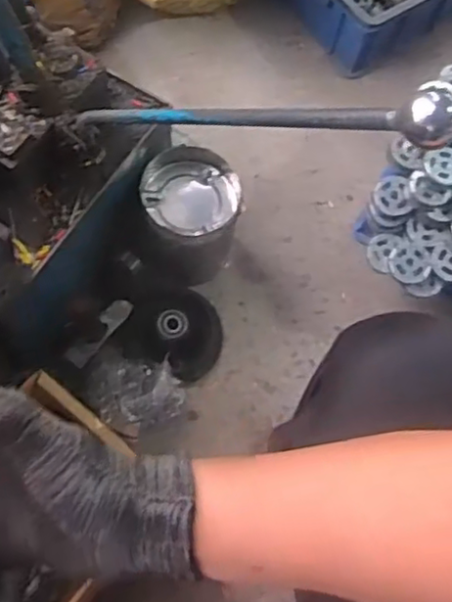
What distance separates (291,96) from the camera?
1167 millimetres

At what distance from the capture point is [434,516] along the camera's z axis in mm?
364

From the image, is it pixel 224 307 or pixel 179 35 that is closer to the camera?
pixel 224 307

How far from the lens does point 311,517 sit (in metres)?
0.372

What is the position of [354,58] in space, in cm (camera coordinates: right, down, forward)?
(22.6, -42.8, 110.9)

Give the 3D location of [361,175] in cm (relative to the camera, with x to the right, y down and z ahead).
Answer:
(22.0, -20.7, 105.5)

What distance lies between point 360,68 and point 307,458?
924 millimetres

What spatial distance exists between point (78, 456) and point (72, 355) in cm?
58.1

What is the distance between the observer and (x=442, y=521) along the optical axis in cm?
36.3

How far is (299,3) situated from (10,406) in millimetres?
996

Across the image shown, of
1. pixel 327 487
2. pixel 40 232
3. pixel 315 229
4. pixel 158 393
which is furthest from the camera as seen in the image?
pixel 315 229

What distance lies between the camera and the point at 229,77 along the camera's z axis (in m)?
1.116

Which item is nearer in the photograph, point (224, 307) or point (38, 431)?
point (38, 431)

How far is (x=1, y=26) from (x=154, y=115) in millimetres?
177

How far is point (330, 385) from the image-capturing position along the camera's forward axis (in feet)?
1.615

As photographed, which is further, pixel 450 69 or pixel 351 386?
pixel 450 69

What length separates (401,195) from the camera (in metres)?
0.830

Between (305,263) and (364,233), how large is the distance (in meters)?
0.104

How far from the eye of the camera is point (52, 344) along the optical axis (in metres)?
0.923

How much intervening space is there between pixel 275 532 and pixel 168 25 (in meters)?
1.005

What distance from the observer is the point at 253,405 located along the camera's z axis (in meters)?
0.943

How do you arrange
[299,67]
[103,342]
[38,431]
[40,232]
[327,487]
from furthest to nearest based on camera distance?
[299,67] → [103,342] → [40,232] → [327,487] → [38,431]

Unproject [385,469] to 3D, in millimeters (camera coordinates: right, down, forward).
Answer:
(86, 89, 375)
